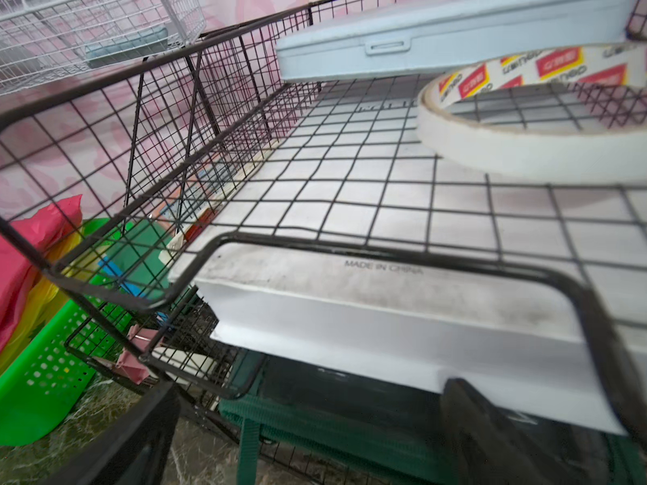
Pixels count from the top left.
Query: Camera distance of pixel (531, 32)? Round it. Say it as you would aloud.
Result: Fifteen centimetres
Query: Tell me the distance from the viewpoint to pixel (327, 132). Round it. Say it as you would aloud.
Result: Eighteen centimetres
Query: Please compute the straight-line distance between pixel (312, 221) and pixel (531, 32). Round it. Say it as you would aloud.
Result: Fifteen centimetres
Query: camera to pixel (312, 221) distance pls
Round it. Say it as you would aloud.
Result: Eleven centimetres
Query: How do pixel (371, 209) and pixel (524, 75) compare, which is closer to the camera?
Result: Pixel (371, 209)
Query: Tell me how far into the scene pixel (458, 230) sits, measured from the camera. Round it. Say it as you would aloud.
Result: Ten centimetres
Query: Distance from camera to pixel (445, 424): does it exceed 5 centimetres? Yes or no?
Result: Yes
